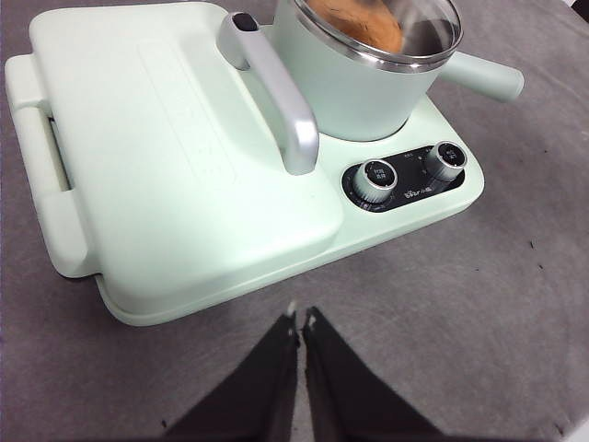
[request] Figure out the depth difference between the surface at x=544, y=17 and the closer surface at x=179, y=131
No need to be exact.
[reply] 460 mm
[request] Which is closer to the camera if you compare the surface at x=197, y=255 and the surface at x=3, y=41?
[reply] the surface at x=197, y=255
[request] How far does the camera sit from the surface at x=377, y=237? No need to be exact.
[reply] 341 mm
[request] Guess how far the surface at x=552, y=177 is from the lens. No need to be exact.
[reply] 527 mm
